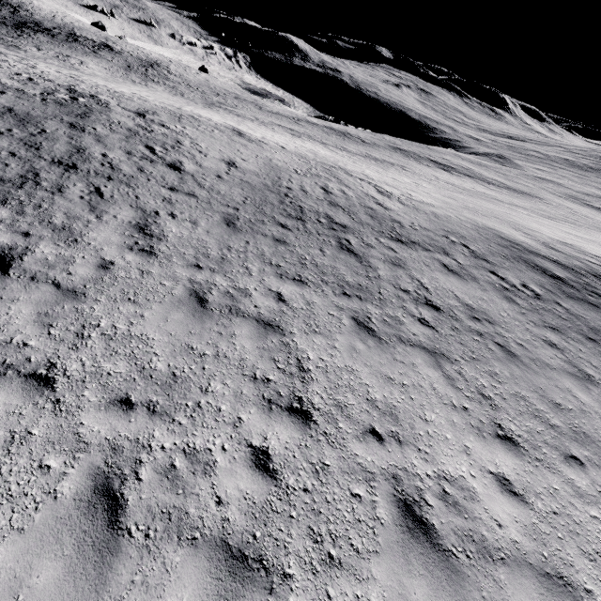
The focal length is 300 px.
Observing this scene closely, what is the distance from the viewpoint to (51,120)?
1322 cm

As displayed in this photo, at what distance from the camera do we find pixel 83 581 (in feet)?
10.1

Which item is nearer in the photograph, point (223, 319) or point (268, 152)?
point (223, 319)

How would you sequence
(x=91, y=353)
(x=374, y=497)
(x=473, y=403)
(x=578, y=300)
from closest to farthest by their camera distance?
(x=374, y=497) → (x=91, y=353) → (x=473, y=403) → (x=578, y=300)

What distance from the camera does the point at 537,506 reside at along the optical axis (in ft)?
15.9

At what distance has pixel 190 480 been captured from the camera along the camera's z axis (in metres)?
4.02

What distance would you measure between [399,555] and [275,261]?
23.2 ft

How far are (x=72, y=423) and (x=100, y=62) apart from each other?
211 ft

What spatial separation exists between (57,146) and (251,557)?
14.7 metres

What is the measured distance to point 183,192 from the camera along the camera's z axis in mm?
11133

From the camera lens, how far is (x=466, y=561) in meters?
3.99

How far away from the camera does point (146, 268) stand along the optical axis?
24.3ft

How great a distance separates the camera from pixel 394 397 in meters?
5.99

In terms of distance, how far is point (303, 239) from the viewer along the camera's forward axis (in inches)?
412

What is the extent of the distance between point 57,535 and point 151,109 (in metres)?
23.8

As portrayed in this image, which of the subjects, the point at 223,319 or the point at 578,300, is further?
the point at 578,300

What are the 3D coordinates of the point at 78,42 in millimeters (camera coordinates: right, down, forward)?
(-38755, -44982, 52438)

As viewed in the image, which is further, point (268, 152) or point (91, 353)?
point (268, 152)

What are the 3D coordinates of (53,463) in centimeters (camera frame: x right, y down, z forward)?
(-315, 208, 383)

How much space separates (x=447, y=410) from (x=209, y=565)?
4837mm

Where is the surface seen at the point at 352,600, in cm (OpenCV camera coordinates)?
(59, 342, 343)

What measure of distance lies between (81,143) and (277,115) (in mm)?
44540

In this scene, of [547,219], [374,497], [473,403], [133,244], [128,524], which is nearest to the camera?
[128,524]
